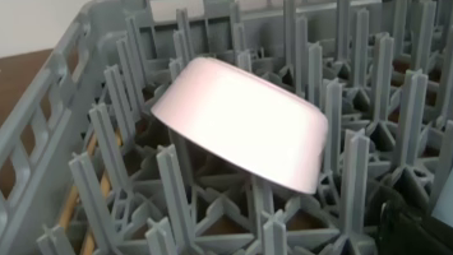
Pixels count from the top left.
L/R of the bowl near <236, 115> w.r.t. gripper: right
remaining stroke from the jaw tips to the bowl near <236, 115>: 5.3 in
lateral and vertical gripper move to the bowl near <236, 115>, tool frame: right by 1.4 in, then down by 2.1 in
